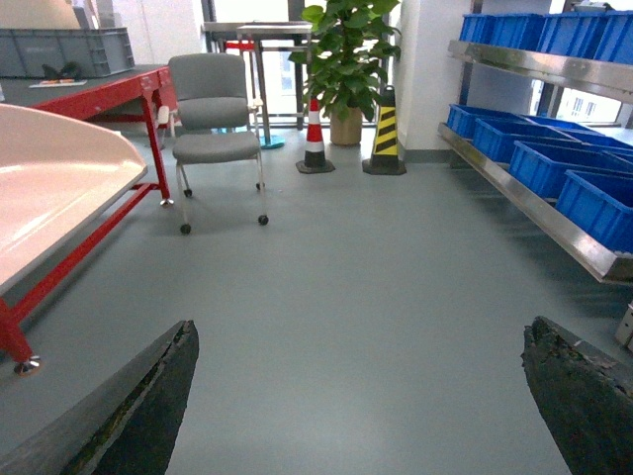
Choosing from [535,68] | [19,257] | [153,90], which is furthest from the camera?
[153,90]

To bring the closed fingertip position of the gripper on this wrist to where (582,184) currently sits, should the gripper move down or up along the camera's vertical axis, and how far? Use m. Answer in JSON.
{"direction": "up", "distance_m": 0.262}

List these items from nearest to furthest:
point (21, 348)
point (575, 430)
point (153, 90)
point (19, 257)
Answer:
point (575, 430), point (19, 257), point (21, 348), point (153, 90)

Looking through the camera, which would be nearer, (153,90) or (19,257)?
(19,257)

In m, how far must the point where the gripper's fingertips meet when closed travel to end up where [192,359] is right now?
0.041

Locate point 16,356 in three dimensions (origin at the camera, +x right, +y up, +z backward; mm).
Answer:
(-1028, -360, -1315)

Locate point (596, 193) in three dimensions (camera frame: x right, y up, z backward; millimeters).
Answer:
(955, 195, -1375)

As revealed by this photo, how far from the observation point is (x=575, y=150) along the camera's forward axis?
1.927 meters

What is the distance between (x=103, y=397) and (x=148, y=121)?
246.6cm

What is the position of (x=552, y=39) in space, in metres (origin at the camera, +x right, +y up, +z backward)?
(0.937, 0.864, -1.607)

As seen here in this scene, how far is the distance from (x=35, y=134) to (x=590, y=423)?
1.325 ft

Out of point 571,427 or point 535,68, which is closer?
point 571,427

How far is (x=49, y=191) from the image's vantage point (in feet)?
1.005

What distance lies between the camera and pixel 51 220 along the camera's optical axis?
10.61 inches

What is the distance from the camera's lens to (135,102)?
2.167 metres

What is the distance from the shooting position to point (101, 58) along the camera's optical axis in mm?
1992

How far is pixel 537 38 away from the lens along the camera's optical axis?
69.45 inches

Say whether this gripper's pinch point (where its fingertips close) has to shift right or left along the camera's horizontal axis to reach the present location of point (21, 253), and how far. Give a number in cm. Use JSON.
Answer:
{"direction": "left", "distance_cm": 19.7}

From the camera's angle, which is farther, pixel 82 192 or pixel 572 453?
pixel 82 192

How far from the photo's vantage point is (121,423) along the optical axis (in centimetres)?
6.8

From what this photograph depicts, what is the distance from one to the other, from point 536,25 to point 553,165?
2.173 ft

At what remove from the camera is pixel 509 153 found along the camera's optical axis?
6.720 feet

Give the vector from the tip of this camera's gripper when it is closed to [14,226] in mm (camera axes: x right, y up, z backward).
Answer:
(-225, 39, -173)

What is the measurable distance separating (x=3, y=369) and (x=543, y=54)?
234.6cm

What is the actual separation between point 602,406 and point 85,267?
2171mm

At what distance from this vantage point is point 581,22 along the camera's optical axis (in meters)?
1.449
